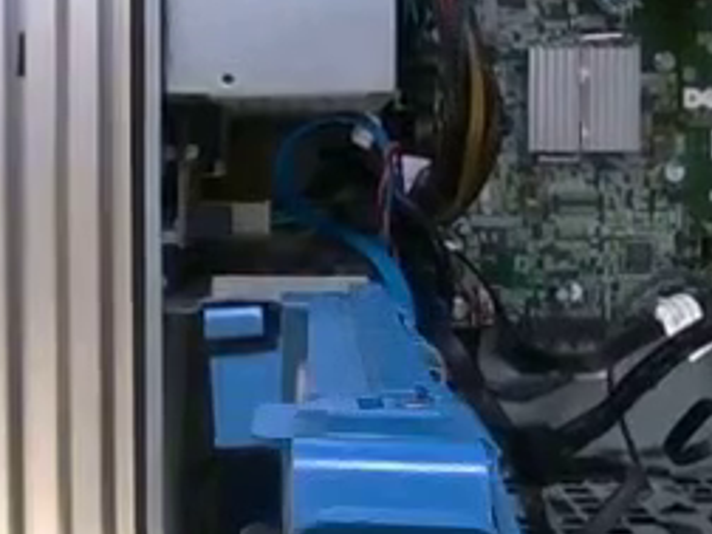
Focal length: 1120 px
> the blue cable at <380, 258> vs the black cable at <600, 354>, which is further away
The black cable
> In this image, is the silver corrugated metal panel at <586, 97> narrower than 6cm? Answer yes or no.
Yes
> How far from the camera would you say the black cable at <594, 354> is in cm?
44.9cm
